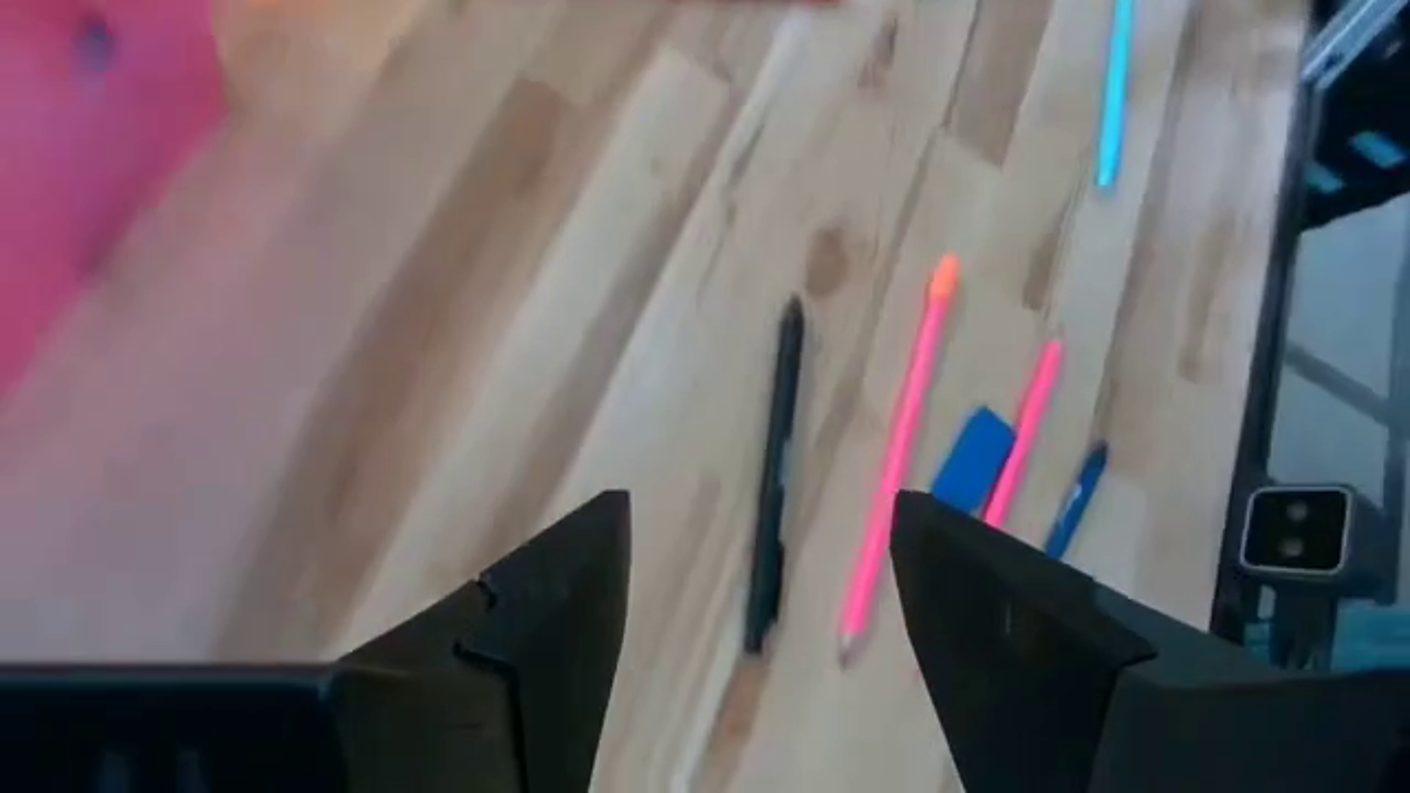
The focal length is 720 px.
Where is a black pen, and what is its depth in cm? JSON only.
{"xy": [765, 576], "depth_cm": 27.8}
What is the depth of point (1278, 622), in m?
0.339
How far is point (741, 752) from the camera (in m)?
0.268
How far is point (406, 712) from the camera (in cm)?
3.9
